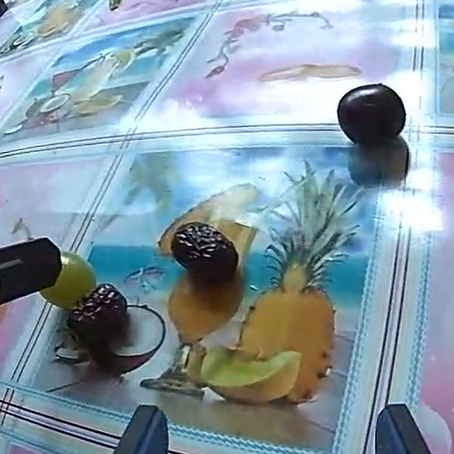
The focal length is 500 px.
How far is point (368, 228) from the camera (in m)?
0.182
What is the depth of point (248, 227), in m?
0.199
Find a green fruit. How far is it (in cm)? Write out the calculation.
Location: (70, 278)
Edge pixels: (58, 307), (84, 259)
Apparent span = sqrt((84 - 58)**2 + (307 - 259)**2) = 55 px
Actual span ~ 2.2 cm
Depth = focal length * actual span / apparent span = 500 * 2.2 / 55 = 20.0 cm
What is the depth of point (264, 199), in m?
0.204
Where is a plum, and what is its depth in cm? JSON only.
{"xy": [372, 112], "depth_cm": 18.6}
